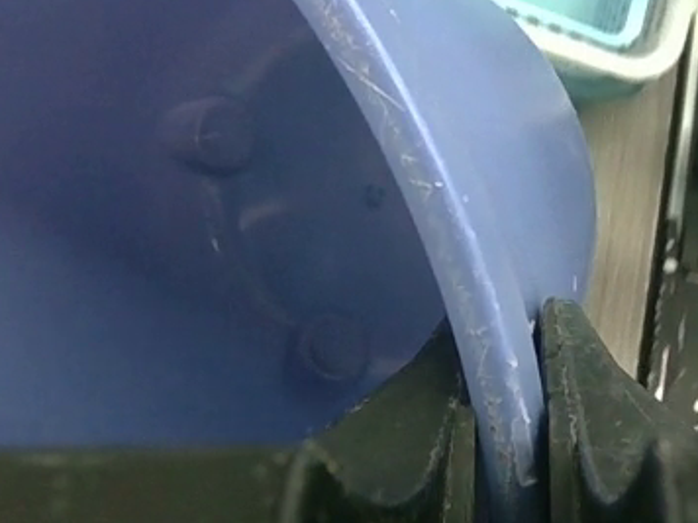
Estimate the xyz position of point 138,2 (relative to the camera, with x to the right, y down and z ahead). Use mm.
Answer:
(-46, -58, 199)

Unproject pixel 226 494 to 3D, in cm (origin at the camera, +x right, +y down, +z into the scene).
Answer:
(-0.5, 1.0, 3.7)

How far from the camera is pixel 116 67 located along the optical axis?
0.213 m

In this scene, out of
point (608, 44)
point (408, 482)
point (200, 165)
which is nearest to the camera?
point (408, 482)

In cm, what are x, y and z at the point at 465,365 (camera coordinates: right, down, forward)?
(1.4, 1.2, 9.8)

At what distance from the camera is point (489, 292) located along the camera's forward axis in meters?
0.095

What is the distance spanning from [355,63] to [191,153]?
135mm

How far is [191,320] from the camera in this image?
0.237 meters

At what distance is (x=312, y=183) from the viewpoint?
0.223m

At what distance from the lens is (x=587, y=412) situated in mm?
88

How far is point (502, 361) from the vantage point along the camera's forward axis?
9.7cm

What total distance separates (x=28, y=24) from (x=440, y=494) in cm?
16.3

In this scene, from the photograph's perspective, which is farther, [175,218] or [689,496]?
[175,218]

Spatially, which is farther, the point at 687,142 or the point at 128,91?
the point at 687,142

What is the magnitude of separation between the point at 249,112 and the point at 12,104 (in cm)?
5.3

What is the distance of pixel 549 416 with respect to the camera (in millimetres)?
96

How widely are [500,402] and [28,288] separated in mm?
164

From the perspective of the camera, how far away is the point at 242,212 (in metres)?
0.232

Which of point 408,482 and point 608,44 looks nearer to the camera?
point 408,482

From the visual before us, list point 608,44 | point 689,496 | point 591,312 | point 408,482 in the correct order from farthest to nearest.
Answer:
point 591,312 > point 608,44 > point 408,482 > point 689,496

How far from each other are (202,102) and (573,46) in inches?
12.86

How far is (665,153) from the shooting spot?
0.616m

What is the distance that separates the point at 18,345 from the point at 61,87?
0.065 metres
